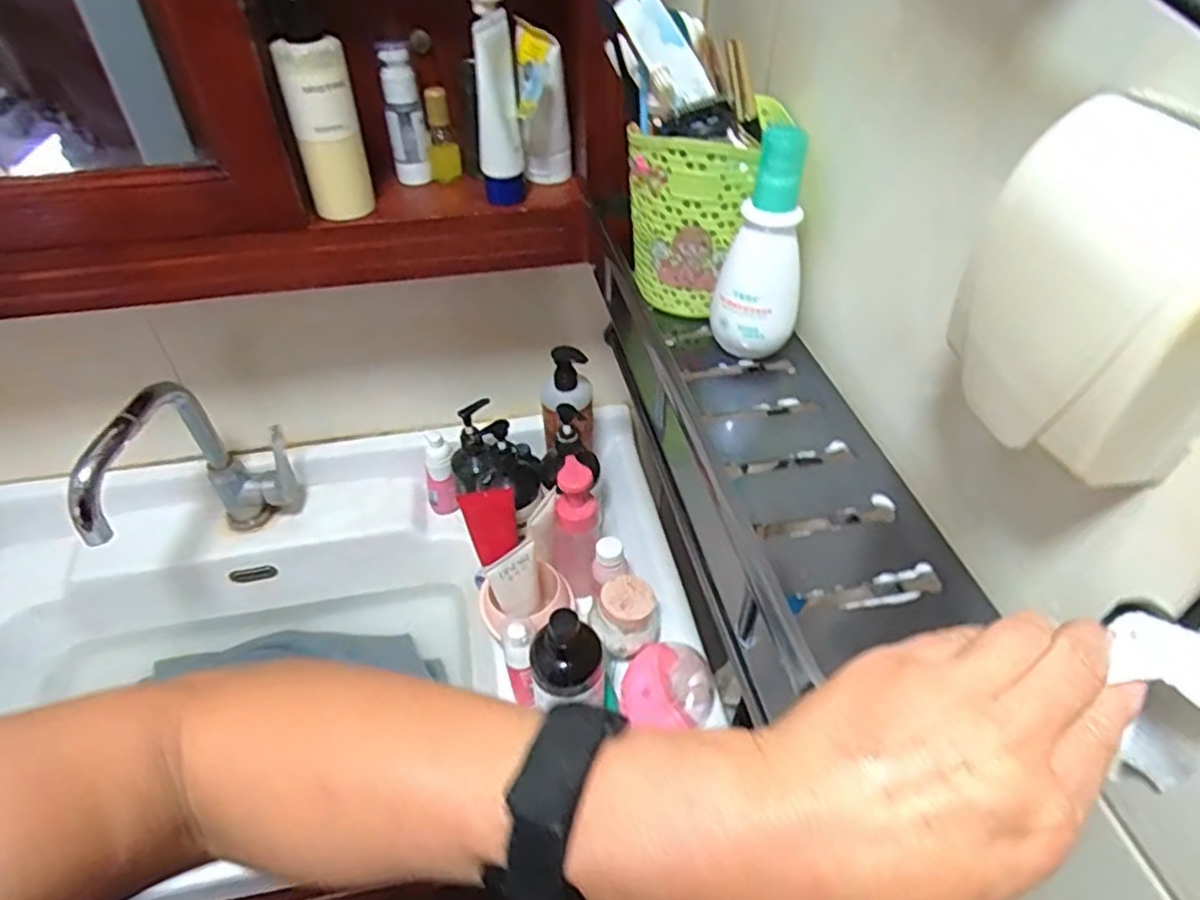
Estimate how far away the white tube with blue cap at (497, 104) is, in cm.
61.2
